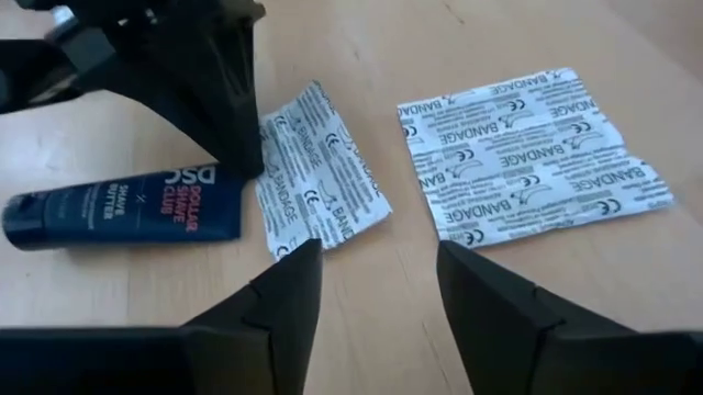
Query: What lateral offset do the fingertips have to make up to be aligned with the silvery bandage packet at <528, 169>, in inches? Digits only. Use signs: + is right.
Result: 2.7
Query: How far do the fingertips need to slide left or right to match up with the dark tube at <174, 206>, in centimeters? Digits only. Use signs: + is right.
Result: -9.3
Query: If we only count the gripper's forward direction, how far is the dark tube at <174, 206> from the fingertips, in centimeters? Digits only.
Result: 5.9
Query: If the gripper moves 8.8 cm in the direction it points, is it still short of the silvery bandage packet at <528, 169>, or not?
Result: nope
